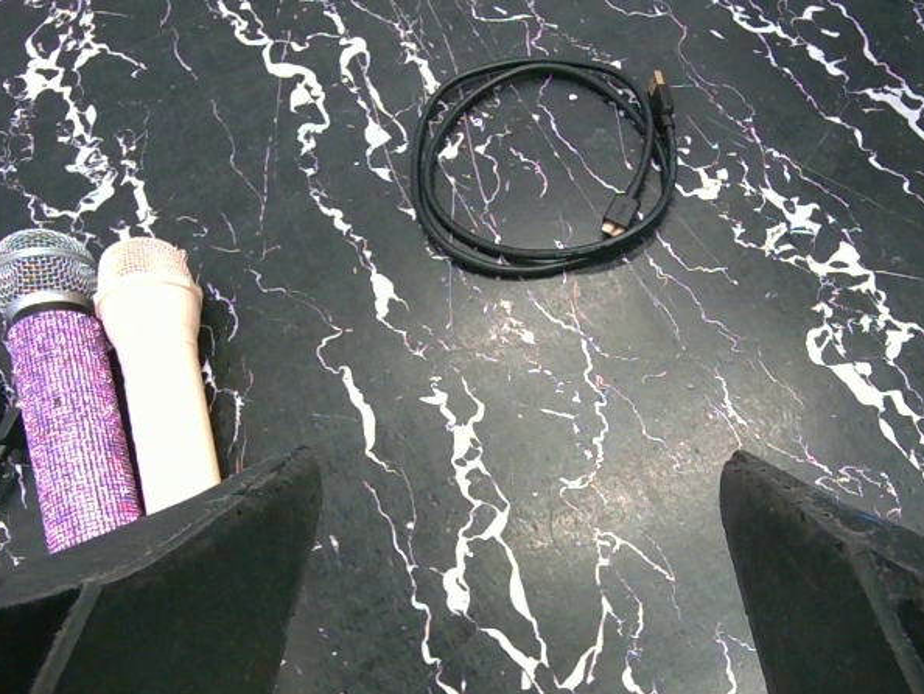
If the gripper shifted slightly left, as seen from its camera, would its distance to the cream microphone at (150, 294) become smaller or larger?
Smaller.
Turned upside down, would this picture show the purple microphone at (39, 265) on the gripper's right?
Yes.
